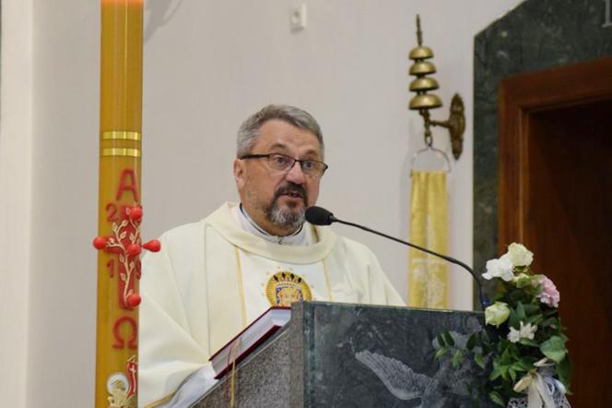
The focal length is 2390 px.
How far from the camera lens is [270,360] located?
616 cm

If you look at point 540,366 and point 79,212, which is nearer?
point 540,366

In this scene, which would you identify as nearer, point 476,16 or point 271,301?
point 271,301

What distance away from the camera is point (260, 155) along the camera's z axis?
9.29 m

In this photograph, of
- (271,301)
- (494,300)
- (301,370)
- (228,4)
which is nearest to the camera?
(301,370)

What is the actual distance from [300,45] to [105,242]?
8963 mm

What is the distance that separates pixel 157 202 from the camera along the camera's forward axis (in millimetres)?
15867

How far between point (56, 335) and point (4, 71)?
191 cm

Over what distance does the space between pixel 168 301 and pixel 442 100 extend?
14.0 ft

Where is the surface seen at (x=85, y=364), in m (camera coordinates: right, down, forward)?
(-1.50, 1.08, 16.20)

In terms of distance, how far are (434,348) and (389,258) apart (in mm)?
7091

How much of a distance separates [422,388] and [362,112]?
7.64 meters

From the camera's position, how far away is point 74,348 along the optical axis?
16.4 m

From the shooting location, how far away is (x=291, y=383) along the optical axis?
575cm

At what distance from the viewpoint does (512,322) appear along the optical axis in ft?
21.1

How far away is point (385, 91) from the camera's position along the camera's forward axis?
1327 cm

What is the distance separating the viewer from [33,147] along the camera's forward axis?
17266 millimetres

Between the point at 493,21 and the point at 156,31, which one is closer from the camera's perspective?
the point at 493,21

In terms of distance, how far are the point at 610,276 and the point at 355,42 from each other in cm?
256

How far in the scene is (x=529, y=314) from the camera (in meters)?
6.53

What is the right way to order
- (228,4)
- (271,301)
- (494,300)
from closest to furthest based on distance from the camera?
1. (494,300)
2. (271,301)
3. (228,4)

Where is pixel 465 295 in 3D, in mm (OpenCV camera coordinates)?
(812, 466, 12133)

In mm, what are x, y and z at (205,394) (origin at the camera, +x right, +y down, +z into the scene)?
(-287, 545, 6848)
